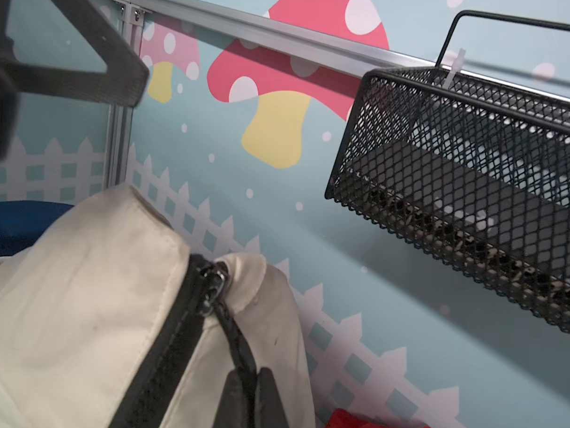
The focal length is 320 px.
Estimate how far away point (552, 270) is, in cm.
16.2
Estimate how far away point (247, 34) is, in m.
0.416
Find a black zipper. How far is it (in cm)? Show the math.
Location: (138, 416)
Endpoints: (133, 378), (171, 397)
Span in the image = √((171 - 133)² + (397 - 378)²) = 42 px
True span ≈ 1.3 cm
Distance = focal length × true span / span in the image = 320 × 1.3 / 42 = 9.9 cm
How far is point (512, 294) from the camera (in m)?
0.174
